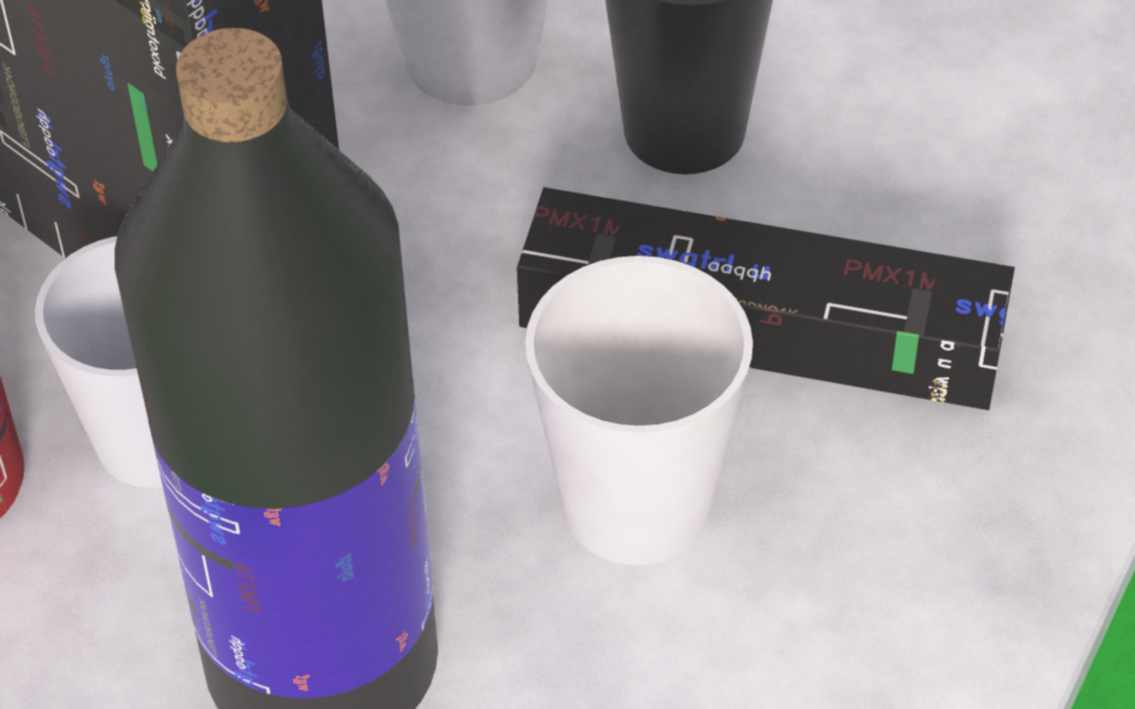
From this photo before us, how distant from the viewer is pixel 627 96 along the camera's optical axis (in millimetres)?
1133

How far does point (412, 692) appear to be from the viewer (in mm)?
982

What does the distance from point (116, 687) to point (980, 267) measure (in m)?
0.375

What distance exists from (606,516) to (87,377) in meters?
0.199

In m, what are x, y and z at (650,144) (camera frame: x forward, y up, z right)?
(1.147, 0.090, 0.035)

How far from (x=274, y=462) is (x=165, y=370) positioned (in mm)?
47

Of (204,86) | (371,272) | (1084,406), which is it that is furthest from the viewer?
(1084,406)

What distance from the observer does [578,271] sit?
99.1 cm

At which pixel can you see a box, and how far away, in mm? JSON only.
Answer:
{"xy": [801, 293], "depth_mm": 1063}

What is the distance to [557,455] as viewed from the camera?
99.1cm

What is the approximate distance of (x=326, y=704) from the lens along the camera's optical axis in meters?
0.953

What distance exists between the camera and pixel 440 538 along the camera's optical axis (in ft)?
3.410

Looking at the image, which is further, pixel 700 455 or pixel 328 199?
pixel 700 455

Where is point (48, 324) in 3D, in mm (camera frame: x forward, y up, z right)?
(1008, 11, -195)

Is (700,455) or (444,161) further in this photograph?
(444,161)

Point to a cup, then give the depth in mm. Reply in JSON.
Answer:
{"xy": [638, 374], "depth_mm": 1034}

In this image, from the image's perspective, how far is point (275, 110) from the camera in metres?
0.768

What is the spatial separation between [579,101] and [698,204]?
80 millimetres

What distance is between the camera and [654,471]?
968 millimetres
